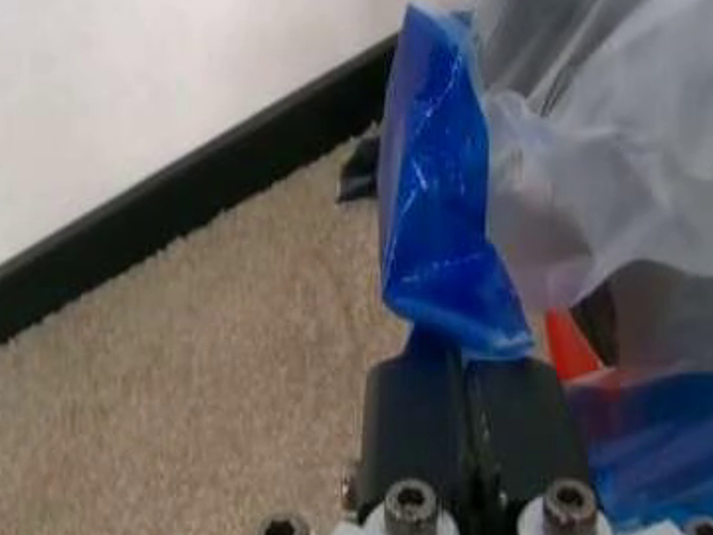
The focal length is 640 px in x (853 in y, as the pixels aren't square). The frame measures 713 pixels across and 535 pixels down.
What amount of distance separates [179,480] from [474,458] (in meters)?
0.365

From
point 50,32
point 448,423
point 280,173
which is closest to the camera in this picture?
point 448,423

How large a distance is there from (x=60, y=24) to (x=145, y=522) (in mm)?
250

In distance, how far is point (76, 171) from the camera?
49.7 centimetres

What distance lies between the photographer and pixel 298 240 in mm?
509

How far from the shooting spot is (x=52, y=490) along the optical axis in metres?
0.458

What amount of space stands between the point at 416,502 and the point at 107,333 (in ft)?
1.571

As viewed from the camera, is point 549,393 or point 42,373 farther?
point 42,373

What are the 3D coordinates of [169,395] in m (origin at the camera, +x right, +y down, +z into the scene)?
(-0.135, 0.070, 0.472)

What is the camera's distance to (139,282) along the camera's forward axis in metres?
0.536

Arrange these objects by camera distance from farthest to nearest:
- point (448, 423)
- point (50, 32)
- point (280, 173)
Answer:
point (280, 173), point (50, 32), point (448, 423)

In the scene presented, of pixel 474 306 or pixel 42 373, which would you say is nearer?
pixel 474 306

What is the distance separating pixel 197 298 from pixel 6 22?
0.184 m

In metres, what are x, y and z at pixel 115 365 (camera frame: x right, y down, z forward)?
(-0.184, 0.057, 0.500)

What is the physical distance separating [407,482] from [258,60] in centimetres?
43.8

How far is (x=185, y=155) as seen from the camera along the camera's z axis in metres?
0.518

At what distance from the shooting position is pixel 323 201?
20.54 inches

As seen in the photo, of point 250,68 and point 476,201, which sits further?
point 250,68

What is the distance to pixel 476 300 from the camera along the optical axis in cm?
11.9

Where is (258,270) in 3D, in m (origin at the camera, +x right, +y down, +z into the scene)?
(-0.075, 0.003, 0.506)

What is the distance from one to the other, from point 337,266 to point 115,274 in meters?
0.195

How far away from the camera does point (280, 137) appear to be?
0.527 m

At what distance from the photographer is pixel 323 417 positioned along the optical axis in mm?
421
